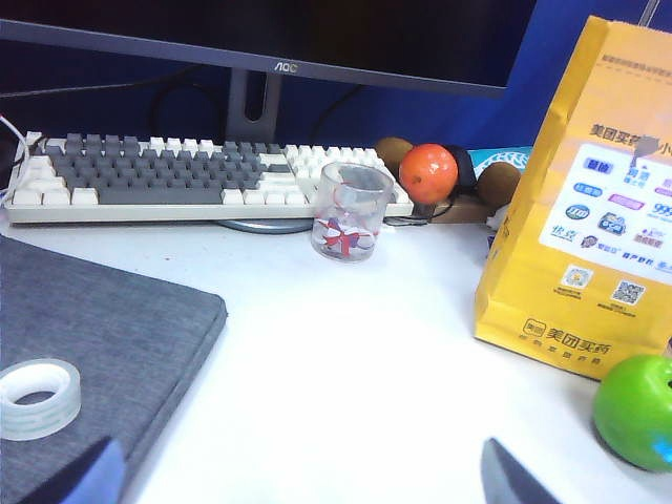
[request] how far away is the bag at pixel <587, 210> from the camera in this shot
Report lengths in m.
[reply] 0.367 metres
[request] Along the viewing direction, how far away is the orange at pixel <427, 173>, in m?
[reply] 0.614 metres
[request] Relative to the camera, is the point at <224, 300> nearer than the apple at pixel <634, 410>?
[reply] No
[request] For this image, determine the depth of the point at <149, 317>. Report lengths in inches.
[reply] 14.1 inches
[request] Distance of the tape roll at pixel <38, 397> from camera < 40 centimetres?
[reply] Yes
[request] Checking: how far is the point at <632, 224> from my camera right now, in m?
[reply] 0.358 metres
